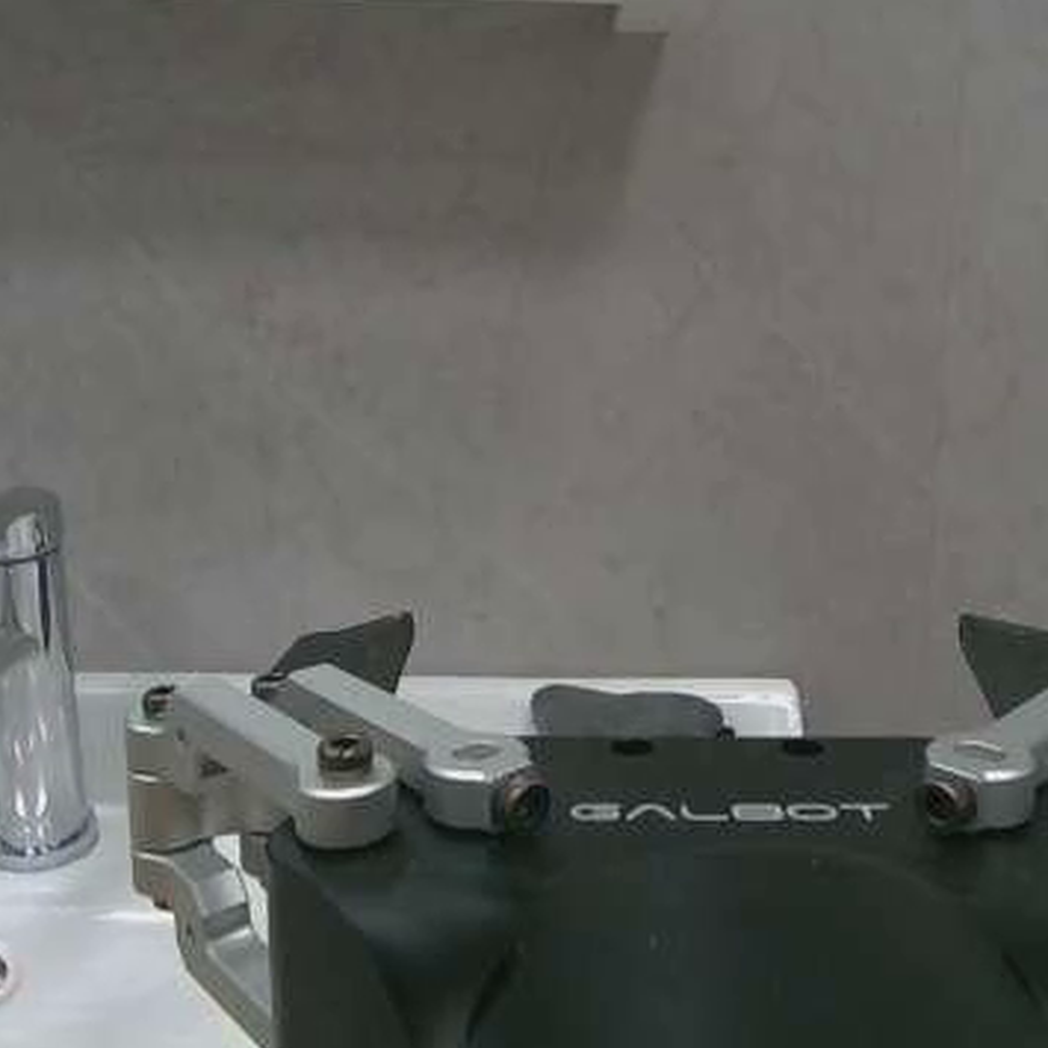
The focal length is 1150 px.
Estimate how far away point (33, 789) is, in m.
0.573
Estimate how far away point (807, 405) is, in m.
0.647
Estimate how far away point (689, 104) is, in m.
0.616
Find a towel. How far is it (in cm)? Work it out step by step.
Pixel: (609, 709)
Endpoints: (529, 708), (724, 717)
Span in pixels = √((724 - 529)² + (717 - 708)²) = 195 px
True span ≈ 10.5 cm
Distance from the camera = focal length × true span / span in pixels = 1150 × 10.5 / 195 = 61.9 cm
